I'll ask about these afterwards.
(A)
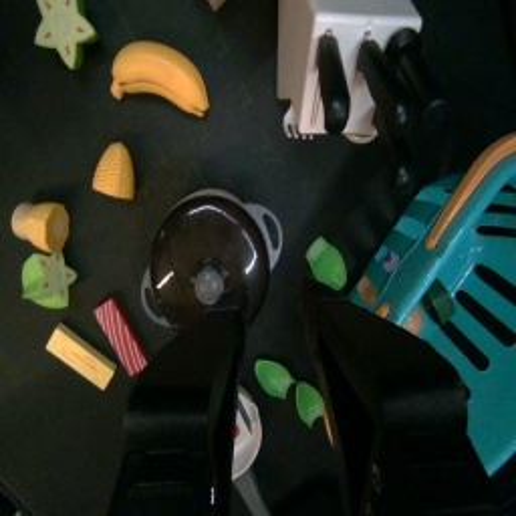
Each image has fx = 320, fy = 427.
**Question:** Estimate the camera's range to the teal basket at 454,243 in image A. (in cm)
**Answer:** 25.4 cm

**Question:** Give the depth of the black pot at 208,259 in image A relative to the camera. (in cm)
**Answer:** 29.1 cm

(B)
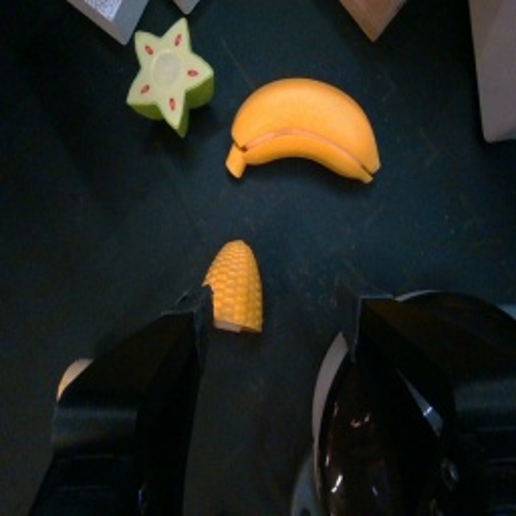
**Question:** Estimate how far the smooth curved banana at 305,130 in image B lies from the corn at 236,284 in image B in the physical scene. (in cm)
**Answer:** 7.7 cm

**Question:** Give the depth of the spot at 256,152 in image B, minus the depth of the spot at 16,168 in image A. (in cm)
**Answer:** -12.9 cm

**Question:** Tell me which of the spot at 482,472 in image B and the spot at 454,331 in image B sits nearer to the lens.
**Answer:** the spot at 482,472 in image B

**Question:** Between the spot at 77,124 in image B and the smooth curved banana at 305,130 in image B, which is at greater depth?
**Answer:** the spot at 77,124 in image B

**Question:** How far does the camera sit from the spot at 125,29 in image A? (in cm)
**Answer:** 29.4 cm

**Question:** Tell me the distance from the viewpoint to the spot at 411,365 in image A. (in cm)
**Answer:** 7.6 cm

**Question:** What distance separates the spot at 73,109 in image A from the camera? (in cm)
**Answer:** 31.0 cm

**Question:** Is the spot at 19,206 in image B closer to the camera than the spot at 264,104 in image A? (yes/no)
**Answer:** yes

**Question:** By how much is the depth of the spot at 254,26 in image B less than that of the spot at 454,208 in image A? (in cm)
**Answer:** 4.2 cm

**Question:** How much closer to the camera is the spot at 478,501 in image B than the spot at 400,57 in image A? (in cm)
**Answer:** 12.4 cm

